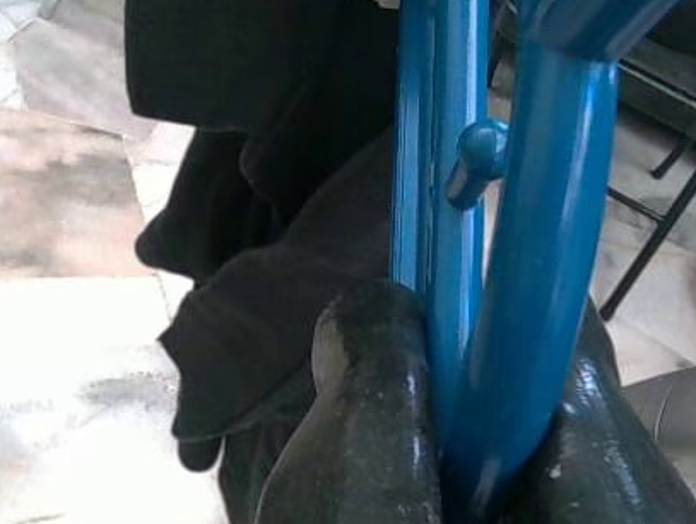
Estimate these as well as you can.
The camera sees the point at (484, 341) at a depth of 6.1 cm.
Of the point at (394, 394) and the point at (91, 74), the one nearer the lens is the point at (394, 394).
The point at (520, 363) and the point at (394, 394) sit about 1.2 cm from each other.
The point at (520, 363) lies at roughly 5.9 cm from the camera.
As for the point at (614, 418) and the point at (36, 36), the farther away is the point at (36, 36).
